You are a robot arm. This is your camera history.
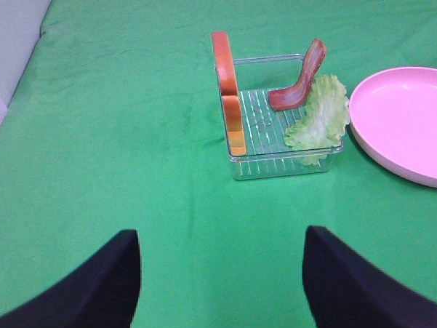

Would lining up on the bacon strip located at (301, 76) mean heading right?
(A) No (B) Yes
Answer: (B) Yes
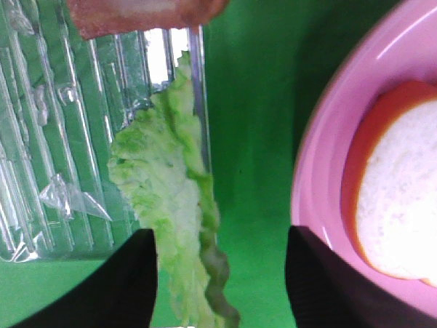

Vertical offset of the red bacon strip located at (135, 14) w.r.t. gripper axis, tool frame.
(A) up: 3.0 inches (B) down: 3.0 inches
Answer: (A) up: 3.0 inches
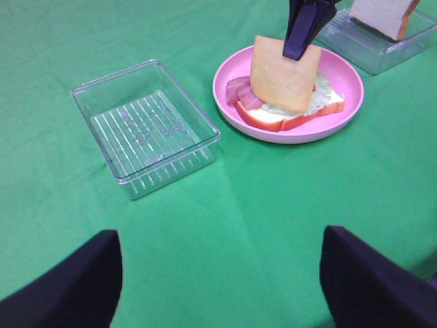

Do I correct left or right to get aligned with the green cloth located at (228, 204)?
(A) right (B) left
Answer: (A) right
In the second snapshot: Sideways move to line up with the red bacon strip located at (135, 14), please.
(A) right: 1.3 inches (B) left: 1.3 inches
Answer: (B) left: 1.3 inches
